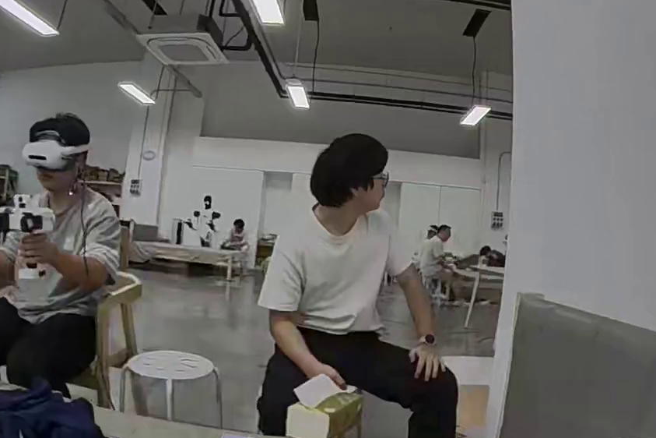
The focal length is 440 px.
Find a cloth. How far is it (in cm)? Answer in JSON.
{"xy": [324, 277], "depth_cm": 140.4}
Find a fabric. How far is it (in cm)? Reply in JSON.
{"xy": [85, 227], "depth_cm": 137.4}
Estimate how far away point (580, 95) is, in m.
0.969
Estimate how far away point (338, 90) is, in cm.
994.9
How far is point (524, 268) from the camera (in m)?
1.273
